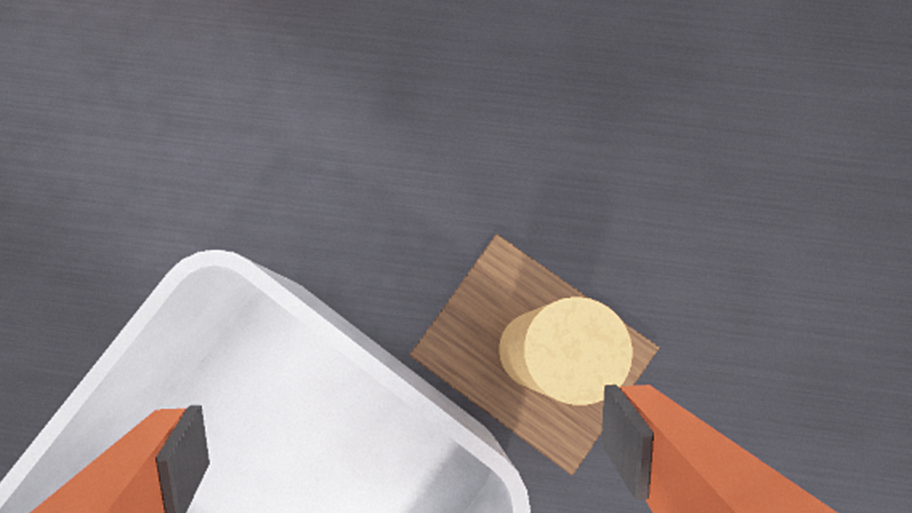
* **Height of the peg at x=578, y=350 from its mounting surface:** 6.7 cm
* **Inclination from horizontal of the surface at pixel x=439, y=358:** 0 degrees
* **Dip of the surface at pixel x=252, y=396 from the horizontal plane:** 0 degrees
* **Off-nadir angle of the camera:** 9 degrees
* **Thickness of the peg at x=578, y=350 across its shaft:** 2.9 cm
